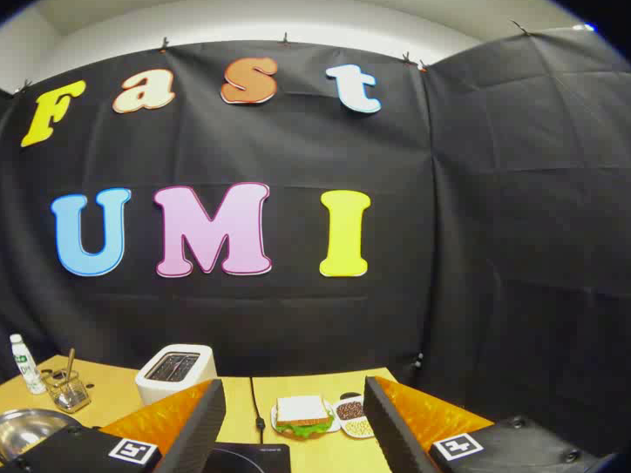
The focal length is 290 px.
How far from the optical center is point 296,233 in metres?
0.867

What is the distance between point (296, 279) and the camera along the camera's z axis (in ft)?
2.845

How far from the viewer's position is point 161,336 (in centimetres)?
76.9

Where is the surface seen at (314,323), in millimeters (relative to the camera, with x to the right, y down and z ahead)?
(-1, 320, 879)

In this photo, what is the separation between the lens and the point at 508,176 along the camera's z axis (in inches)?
27.05

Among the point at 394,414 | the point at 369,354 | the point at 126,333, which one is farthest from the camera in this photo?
the point at 369,354

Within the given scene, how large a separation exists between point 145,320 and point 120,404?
0.358 metres

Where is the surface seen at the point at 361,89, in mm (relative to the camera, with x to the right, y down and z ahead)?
(182, -631, 919)

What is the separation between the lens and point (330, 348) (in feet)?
2.924

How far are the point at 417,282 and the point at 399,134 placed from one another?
61.9 centimetres

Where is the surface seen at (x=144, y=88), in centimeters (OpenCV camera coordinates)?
(-59.2, -62.9, 74.0)

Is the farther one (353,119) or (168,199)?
(353,119)

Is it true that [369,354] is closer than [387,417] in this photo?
No

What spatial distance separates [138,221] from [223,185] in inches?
11.90

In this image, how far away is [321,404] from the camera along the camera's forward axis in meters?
0.488

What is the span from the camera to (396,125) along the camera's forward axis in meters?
0.956

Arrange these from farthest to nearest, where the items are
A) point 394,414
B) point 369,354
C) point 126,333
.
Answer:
point 369,354 > point 126,333 > point 394,414

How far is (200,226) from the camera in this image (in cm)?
80.0

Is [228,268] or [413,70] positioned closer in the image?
[228,268]

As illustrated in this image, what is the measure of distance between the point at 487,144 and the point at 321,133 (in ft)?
1.833

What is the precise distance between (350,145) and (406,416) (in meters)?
0.934

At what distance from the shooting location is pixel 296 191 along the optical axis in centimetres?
86.6

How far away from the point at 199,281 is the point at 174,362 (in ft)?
1.172
